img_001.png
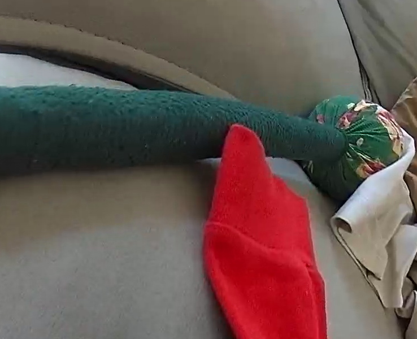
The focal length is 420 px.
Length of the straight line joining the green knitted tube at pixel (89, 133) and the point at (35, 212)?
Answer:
The distance of the green knitted tube at pixel (89, 133) from the point at (35, 212) is about 0.029 meters.
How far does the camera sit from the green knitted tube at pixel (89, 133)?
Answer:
The distance between the camera and the green knitted tube at pixel (89, 133) comes out to 0.125 meters.
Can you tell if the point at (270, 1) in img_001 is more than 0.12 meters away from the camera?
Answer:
Yes.
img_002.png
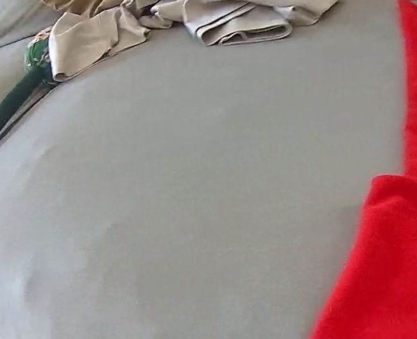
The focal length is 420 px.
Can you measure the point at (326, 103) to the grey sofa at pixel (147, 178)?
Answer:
The 3D distance between the point at (326, 103) and the grey sofa at pixel (147, 178) comes to 0.161 meters.
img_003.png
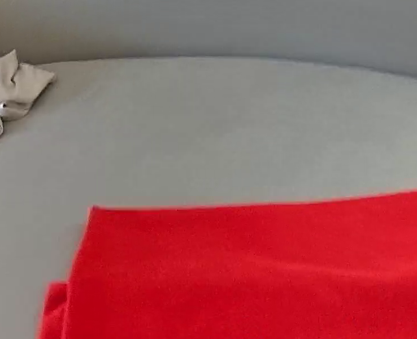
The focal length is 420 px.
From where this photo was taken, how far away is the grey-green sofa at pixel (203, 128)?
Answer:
The grey-green sofa at pixel (203, 128) appears at a camera distance of 0.452 meters.
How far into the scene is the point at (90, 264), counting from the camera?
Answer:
From the lens, the point at (90, 264) is about 0.264 meters away.
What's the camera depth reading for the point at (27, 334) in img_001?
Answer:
The camera sees the point at (27, 334) in img_001 at a depth of 0.094 meters.
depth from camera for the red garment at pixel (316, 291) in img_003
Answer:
Along the camera's viewing axis, the red garment at pixel (316, 291) in img_003 is 0.252 meters out.
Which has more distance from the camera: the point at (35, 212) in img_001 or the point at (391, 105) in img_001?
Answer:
Seen from the camera, of the point at (391, 105) in img_001 and the point at (35, 212) in img_001 the further one is the point at (391, 105) in img_001.
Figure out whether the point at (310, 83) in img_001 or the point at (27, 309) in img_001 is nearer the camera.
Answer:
Measured from the camera, the closer of the point at (27, 309) in img_001 and the point at (310, 83) in img_001 is the point at (27, 309) in img_001.
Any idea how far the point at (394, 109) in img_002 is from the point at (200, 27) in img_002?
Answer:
The point at (394, 109) in img_002 and the point at (200, 27) in img_002 are 0.244 meters apart.
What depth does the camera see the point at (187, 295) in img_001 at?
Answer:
Looking through the camera, the point at (187, 295) in img_001 is about 0.140 meters away.
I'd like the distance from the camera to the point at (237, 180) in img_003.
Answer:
The point at (237, 180) in img_003 sits 0.383 meters from the camera.
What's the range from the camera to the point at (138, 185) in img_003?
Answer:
The point at (138, 185) in img_003 is at a depth of 0.377 meters.
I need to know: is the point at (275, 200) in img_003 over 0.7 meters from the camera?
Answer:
No.
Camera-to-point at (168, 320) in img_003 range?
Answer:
The photo places the point at (168, 320) in img_003 at a depth of 0.234 meters.
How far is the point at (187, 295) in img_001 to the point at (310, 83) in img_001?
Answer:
The actual distance between the point at (187, 295) in img_001 and the point at (310, 83) in img_001 is close to 0.211 meters.
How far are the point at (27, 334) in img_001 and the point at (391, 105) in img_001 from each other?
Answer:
The distance of the point at (27, 334) in img_001 from the point at (391, 105) in img_001 is about 0.400 meters.
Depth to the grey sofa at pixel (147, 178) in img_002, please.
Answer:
The grey sofa at pixel (147, 178) in img_002 has a depth from the camera of 0.302 meters.
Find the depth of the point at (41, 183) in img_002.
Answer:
Relative to the camera, the point at (41, 183) in img_002 sits at a depth of 0.326 meters.
